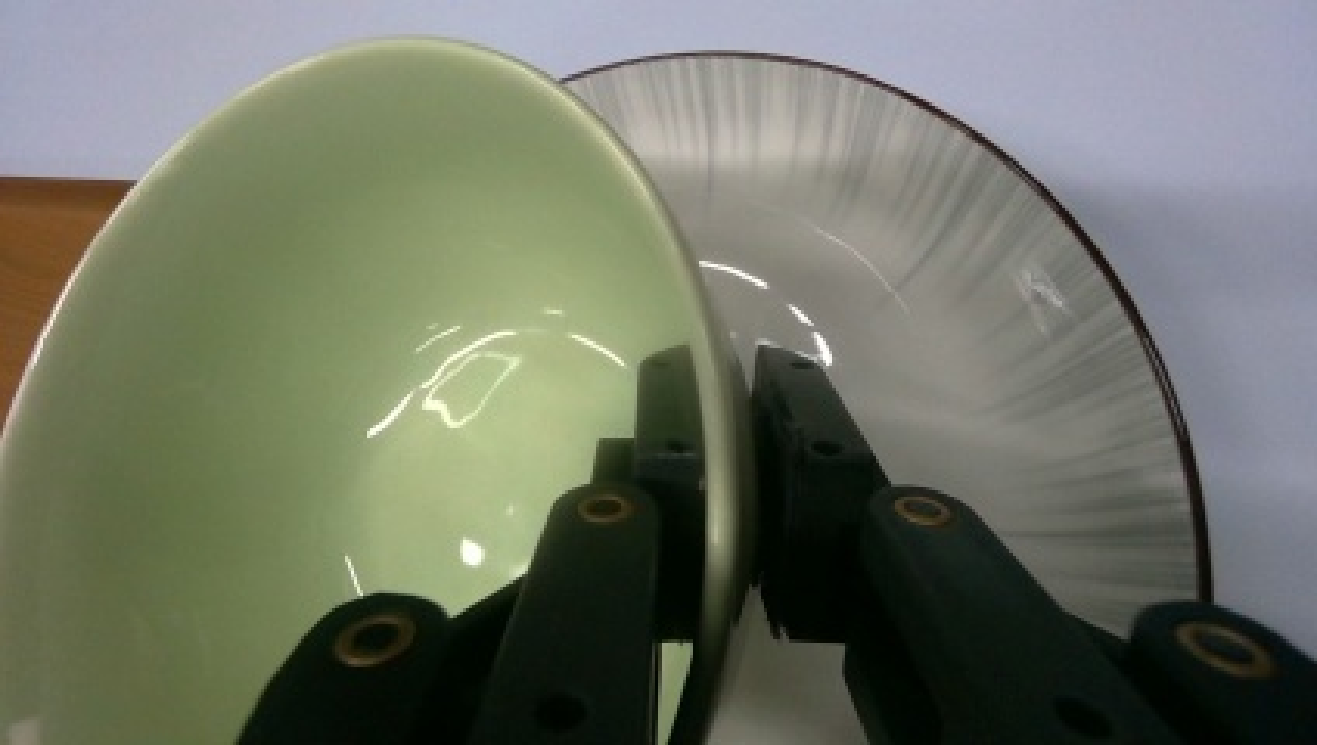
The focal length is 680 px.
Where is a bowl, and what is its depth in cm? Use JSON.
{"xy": [358, 386], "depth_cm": 18.2}
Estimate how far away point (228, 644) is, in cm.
16.4
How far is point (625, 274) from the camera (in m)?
0.139
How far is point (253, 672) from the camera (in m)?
0.163
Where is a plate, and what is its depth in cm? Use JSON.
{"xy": [961, 339], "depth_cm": 12.0}
